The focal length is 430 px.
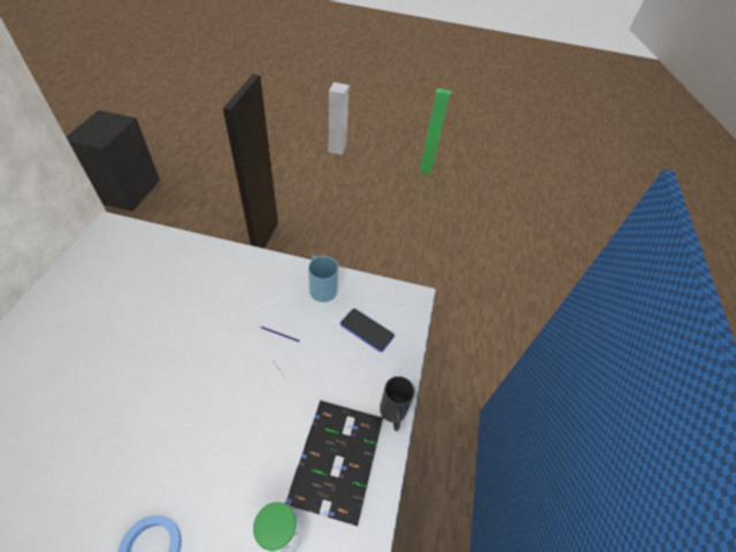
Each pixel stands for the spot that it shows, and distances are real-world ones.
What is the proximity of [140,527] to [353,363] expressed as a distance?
540 mm

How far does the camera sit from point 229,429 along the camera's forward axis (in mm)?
955

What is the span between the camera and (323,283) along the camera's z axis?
1.119 metres

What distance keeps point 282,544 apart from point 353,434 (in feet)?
0.936

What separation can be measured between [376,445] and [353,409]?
3.73 inches

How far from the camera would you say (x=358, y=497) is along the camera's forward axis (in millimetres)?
877

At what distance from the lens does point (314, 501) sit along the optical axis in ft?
2.840

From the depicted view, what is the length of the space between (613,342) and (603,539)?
357 mm

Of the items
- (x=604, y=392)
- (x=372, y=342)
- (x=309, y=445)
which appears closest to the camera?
(x=604, y=392)

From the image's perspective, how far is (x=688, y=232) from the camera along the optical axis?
28.25 inches

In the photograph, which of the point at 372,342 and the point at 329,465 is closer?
the point at 329,465

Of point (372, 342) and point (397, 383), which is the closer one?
point (397, 383)

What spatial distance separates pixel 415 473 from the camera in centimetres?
163.8

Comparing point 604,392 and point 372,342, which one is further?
point 372,342

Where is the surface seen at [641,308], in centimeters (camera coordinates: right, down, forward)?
(50.7, 6.1, 79.2)

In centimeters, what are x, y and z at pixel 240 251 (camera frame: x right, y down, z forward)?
(-38.0, -7.4, 127.8)

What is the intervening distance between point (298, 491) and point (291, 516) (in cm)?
14.3

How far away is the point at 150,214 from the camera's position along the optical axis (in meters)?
2.369

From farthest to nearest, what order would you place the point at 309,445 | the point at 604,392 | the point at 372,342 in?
the point at 372,342 → the point at 309,445 → the point at 604,392

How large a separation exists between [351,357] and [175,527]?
19.88 inches

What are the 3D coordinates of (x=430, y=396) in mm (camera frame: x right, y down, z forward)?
(270, 517, 1837)

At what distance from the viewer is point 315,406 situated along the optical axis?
1.002 m

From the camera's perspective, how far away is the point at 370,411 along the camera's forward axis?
100.6cm
